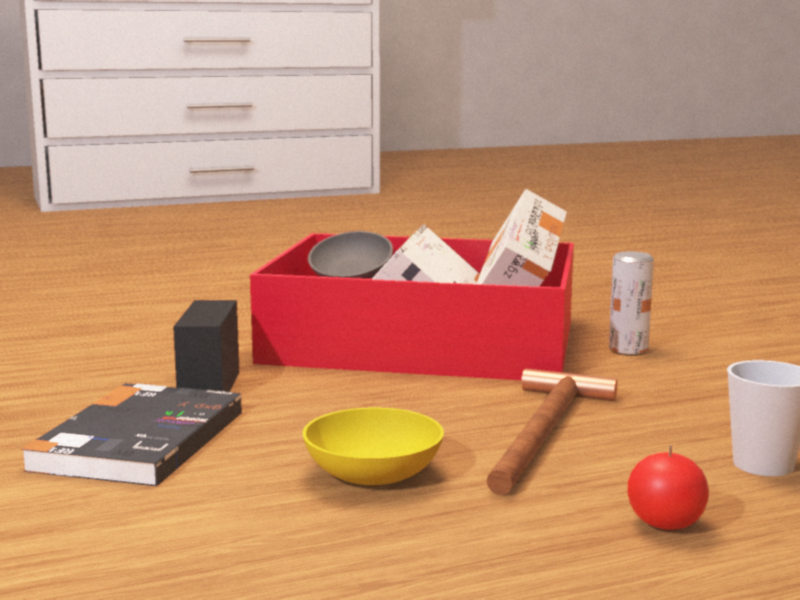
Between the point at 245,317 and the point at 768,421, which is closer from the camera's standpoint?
the point at 768,421

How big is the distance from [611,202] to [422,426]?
1.779m

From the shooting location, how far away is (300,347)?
4.601 ft

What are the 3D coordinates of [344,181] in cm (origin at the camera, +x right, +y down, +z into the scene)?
(-14.6, -31.2, 286.3)

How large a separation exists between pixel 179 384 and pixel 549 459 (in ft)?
1.442

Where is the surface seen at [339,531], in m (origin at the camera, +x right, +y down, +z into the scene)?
(-0.053, 0.202, 0.947)

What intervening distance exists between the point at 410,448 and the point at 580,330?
0.555 meters

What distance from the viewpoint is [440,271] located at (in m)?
1.459

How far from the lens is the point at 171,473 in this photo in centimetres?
106.8

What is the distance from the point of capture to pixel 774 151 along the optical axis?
12.932ft

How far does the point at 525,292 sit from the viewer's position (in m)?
1.329

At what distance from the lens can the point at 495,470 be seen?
3.333 ft

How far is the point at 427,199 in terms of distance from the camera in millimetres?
2809

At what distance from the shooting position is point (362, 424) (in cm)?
112.4

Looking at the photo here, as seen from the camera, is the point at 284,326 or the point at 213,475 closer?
the point at 213,475

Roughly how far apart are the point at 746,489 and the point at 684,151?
10.073ft

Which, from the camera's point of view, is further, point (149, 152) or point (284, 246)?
point (149, 152)
